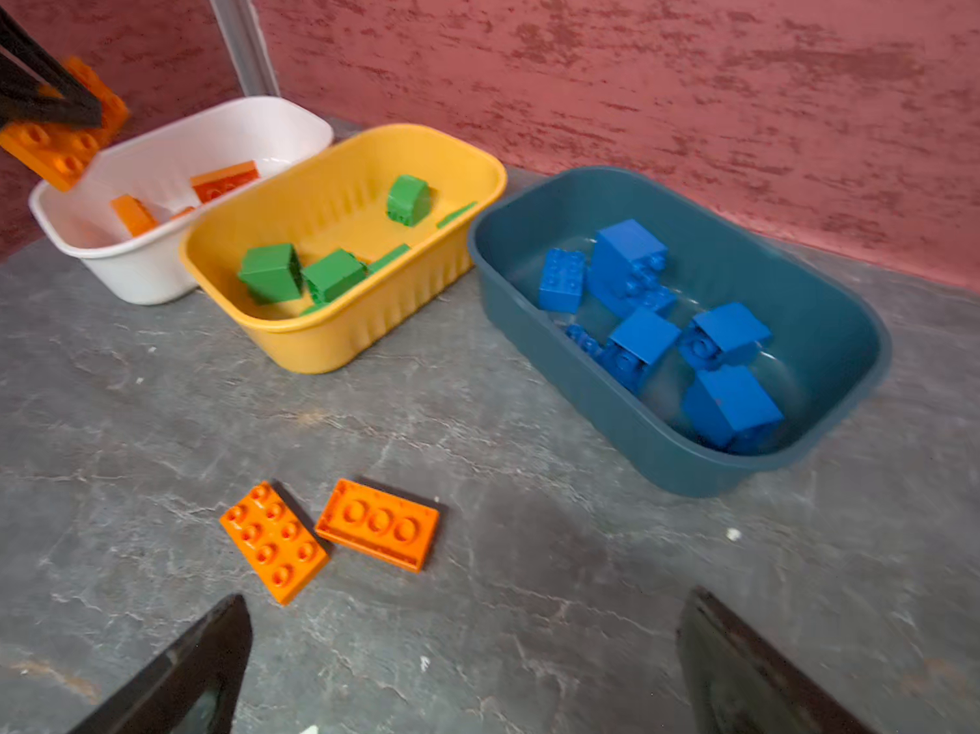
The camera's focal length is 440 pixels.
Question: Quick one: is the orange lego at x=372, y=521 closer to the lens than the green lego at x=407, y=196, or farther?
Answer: Closer.

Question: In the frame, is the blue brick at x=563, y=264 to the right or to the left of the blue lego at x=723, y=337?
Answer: Left.

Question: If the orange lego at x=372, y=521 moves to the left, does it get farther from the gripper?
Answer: Yes.

